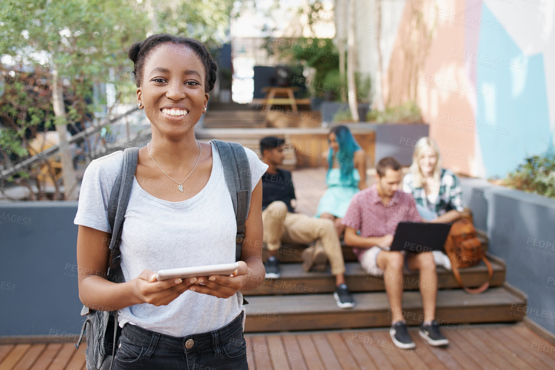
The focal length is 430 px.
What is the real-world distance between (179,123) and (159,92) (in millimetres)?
91

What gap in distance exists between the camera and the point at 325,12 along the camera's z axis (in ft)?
33.2

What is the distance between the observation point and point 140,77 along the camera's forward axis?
1.17 meters

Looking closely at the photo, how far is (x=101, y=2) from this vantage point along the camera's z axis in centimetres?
406

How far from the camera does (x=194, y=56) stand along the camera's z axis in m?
1.15

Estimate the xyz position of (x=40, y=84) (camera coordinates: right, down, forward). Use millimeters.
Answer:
(-2087, -886, 3787)

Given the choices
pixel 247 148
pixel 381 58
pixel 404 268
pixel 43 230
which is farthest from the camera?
pixel 381 58

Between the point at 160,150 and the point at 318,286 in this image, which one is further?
the point at 318,286

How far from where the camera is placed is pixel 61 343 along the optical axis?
3.09 metres

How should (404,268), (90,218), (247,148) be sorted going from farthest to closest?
(404,268), (247,148), (90,218)

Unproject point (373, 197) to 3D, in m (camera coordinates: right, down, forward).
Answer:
(0.78, 0.10, 3.49)

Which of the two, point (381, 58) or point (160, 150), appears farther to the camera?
point (381, 58)

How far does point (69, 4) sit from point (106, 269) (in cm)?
310

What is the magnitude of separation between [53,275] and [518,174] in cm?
421

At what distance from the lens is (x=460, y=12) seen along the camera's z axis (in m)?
6.42

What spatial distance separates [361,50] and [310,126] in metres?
3.46

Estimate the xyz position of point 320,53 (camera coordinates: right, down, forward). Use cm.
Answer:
(118, -357, 1173)

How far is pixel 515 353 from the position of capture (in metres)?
3.04

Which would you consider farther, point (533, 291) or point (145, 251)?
point (533, 291)

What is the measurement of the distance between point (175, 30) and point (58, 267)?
5987 millimetres

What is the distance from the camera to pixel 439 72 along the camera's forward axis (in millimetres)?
7227

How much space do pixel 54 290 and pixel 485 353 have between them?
10.0 ft

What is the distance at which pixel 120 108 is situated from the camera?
6465 millimetres
